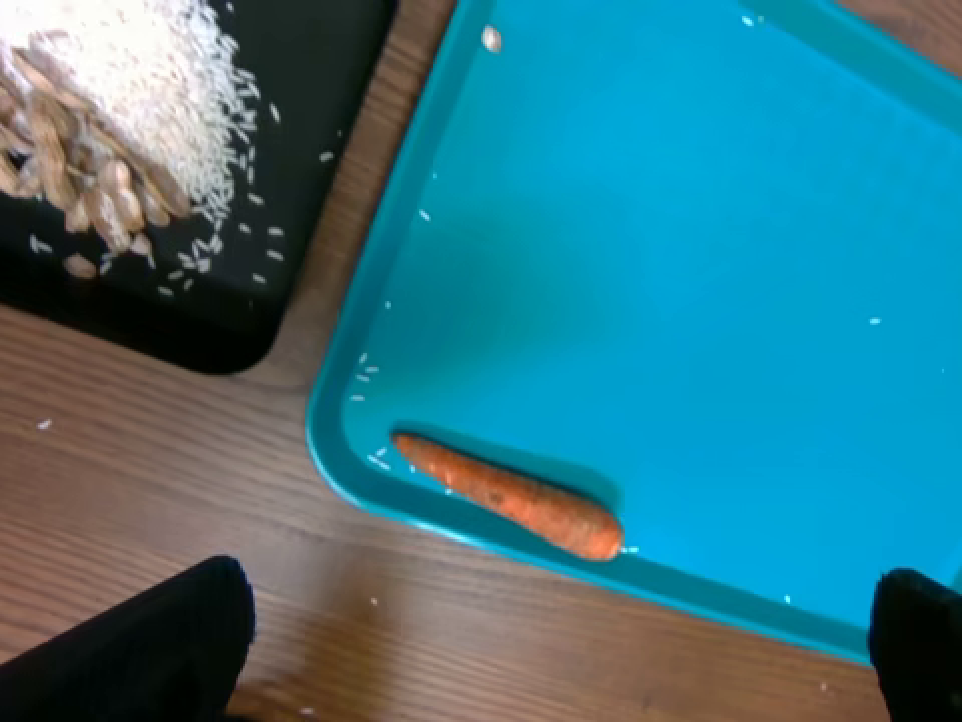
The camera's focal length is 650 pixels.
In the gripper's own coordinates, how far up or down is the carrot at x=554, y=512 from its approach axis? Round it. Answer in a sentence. In the tool frame, the vertical correction needed to align with the carrot at x=554, y=512 is 14 cm down.
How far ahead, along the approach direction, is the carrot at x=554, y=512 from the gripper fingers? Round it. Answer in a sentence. The gripper's remaining advance to be level with the carrot at x=554, y=512 is 19 cm.
